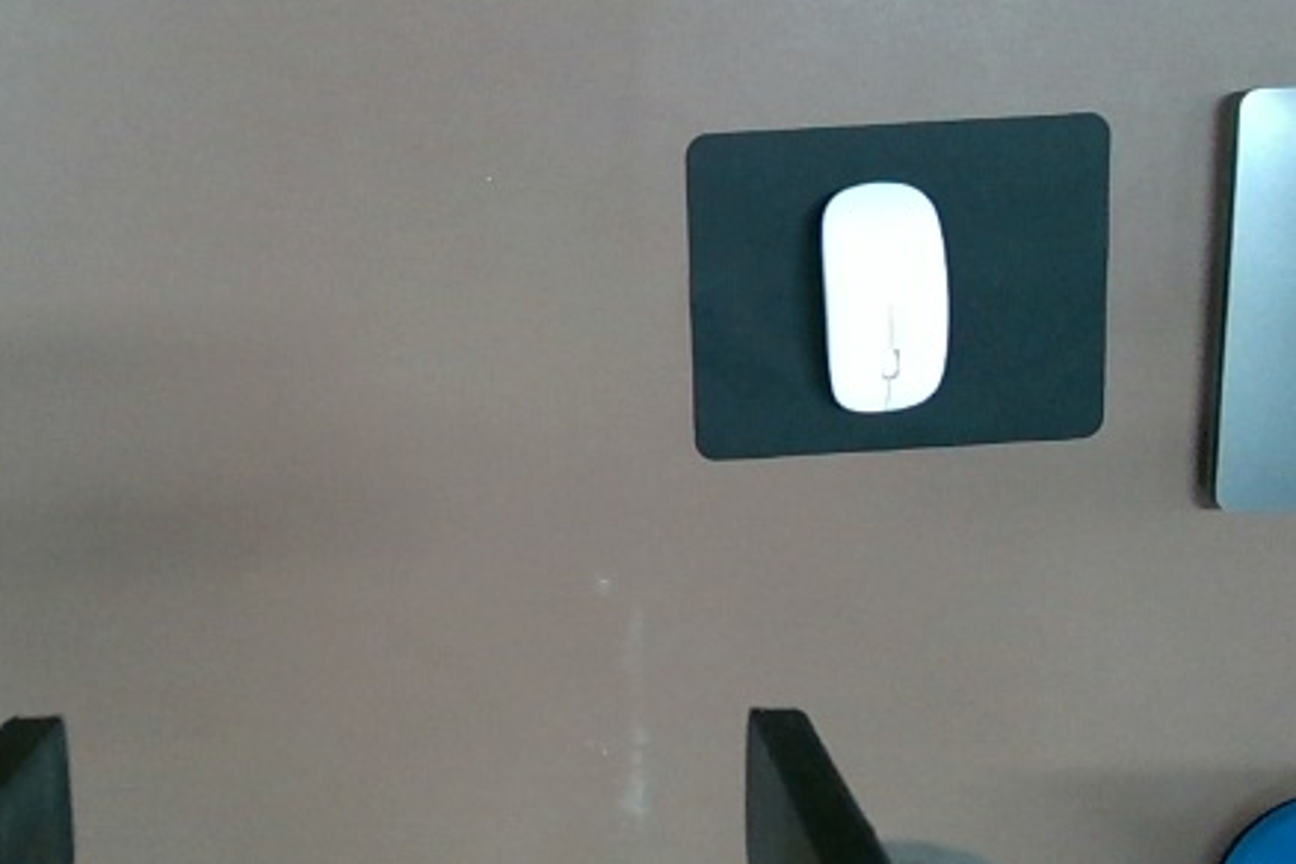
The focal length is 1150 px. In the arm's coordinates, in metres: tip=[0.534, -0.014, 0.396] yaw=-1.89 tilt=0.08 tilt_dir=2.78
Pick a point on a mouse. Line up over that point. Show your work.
Mouse: at (880, 229)
Going straight down, the gripper lands at: (467, 293)
Offset right in the picture ≈ 0.198 m
Offset up in the picture ≈ 0.029 m
Picture right, in the arm's axes = (cos(yaw), sin(yaw)) = (cos(-1.89), sin(-1.89)) = (-0.314, -0.949)
Picture up, in the arm's axes = (-sin(yaw), cos(yaw)) = (0.949, -0.314)
Move = offset right × picture right + offset up × picture up = 0.198 × (-0.314, -0.949) + 0.029 × (0.949, -0.314) = (-0.035, -0.197) m
Target = tip + move = (0.534, -0.014) + (-0.035, -0.197) = (0.499, -0.211) m
Length of the move = √((-0.035)² + (-0.197)²) = 0.200 m
Already lined up (within 0.02 m)? 0.200 ≥ 0.02, so no
